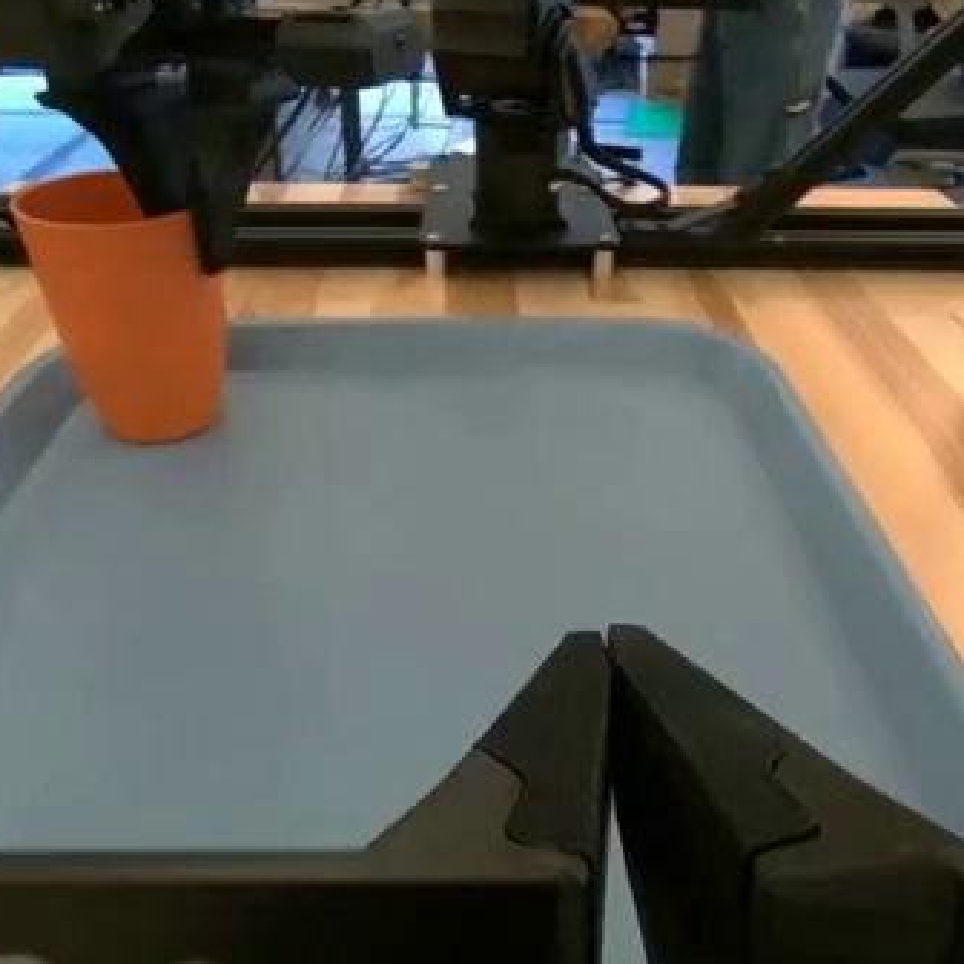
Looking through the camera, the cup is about 37 centimetres away.
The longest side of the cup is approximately 12 centimetres.
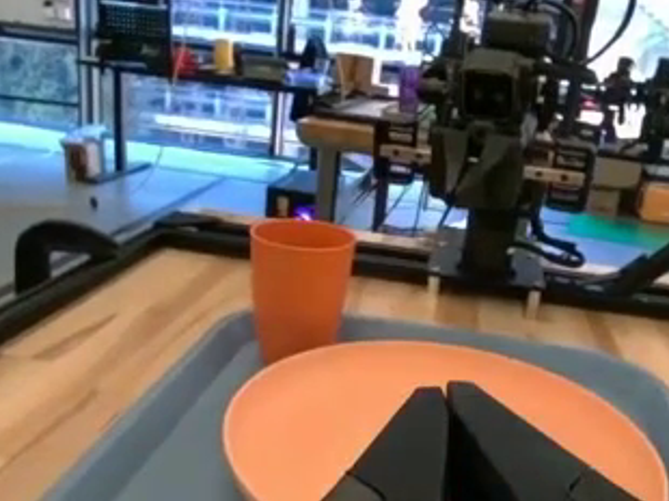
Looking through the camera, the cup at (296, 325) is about 50 centimetres away.
